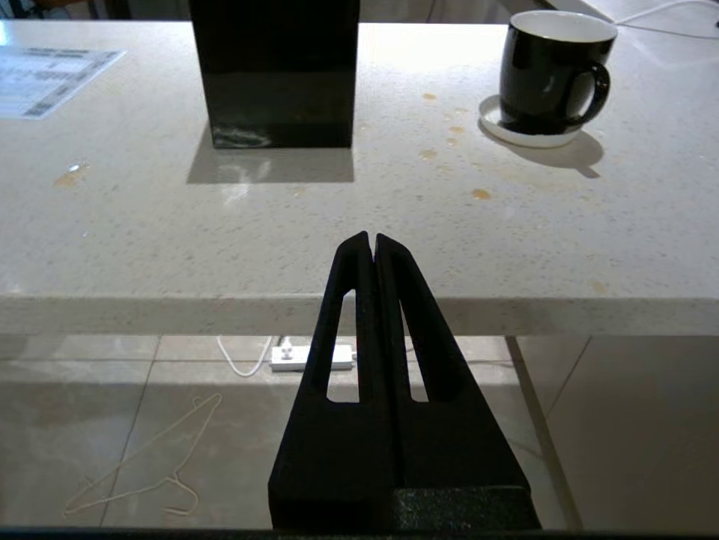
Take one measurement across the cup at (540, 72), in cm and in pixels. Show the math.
True size ≈ 9.3 cm
Edges: (502, 67), (609, 81)
Size in the image = √((609 - 502)² + (81 - 67)²) = 108 px
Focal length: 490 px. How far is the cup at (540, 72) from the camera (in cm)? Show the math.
Distance from the camera = focal length × true size / size in the image = 490 × 9.3 / 108 = 42.2 cm
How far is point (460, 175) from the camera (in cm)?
44.1
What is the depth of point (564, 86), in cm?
43.6
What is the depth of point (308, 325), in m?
0.339
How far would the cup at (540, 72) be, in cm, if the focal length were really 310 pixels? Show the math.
Distance from the camera = focal length × true size / size in the image = 310 × 9.3 / 108 = 26.7 cm
